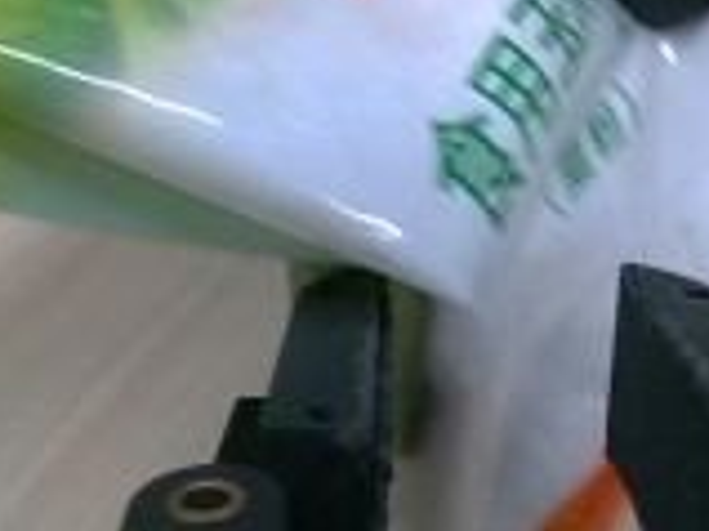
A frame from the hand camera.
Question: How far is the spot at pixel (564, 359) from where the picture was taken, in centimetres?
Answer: ~12.3 centimetres

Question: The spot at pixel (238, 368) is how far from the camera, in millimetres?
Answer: ~219 millimetres

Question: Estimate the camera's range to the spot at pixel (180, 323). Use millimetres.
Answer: ~228 millimetres

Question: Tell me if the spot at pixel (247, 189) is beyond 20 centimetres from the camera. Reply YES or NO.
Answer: NO

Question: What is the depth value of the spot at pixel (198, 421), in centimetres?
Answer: ~21.2 centimetres

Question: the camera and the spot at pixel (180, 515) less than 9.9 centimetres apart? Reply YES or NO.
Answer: YES

